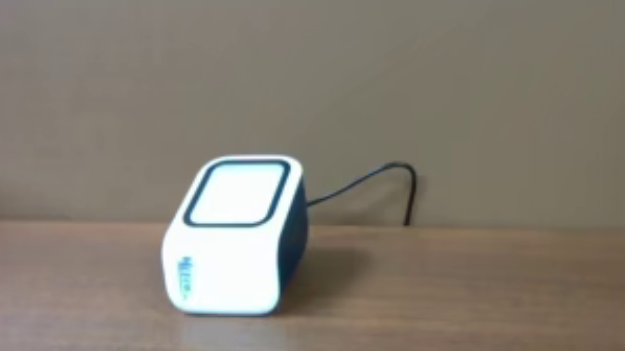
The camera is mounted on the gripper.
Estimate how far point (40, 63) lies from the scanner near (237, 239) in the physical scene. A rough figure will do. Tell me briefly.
It comes to 317mm.
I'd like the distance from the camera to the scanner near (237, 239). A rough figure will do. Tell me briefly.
It's roughly 512mm from the lens.
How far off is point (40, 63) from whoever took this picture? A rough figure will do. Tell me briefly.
711mm or so.
